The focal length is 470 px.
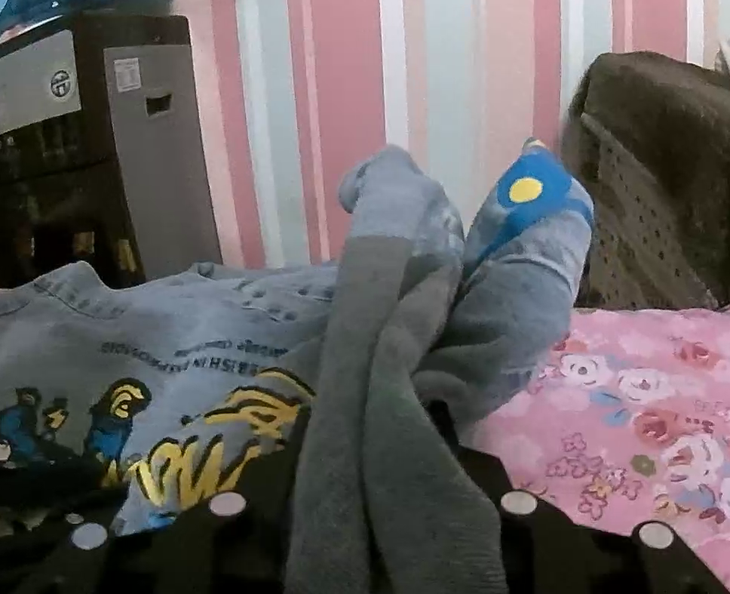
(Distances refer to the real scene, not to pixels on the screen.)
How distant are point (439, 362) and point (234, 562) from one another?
75mm

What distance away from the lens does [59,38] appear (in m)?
0.390

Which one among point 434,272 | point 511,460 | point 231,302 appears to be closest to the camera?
point 434,272

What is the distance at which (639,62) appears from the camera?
19.98 inches

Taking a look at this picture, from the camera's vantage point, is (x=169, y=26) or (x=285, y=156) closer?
(x=169, y=26)

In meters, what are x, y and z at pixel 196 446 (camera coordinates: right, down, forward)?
(-0.056, 0.050, 0.142)

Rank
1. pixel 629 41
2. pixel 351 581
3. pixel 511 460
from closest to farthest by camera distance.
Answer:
pixel 351 581
pixel 511 460
pixel 629 41

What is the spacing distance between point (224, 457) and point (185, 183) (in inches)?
26.84

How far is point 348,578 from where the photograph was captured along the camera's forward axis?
0.232 feet

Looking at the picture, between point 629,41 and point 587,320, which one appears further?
point 629,41

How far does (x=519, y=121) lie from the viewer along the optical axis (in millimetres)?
685

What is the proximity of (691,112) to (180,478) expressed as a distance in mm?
488

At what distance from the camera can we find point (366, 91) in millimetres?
696

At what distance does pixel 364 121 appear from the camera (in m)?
0.721

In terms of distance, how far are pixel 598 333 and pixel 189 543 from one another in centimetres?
29.8

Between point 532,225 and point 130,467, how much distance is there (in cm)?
19.2

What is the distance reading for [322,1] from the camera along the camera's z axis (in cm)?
62.6

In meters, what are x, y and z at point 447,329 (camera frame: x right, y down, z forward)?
(0.023, 0.009, 0.128)

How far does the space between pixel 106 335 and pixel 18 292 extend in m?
0.147

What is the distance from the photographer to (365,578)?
71 millimetres

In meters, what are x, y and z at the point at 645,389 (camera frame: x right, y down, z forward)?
(0.169, 0.056, 0.240)

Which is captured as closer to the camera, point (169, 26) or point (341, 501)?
point (341, 501)

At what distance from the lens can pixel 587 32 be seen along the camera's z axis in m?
0.589
